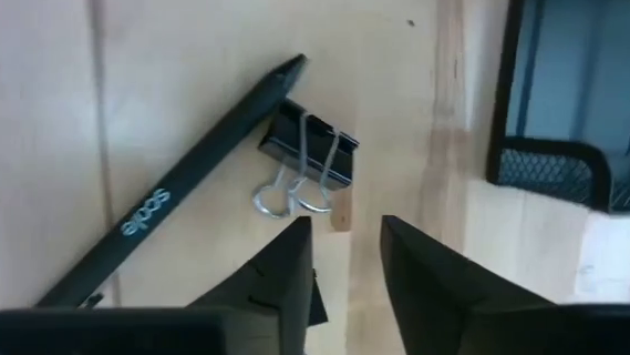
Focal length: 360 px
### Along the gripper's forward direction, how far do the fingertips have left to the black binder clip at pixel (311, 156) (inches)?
1.1 in

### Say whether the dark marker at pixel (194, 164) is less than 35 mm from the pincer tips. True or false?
False

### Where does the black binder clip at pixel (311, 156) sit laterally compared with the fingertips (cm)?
Left 1.3 cm

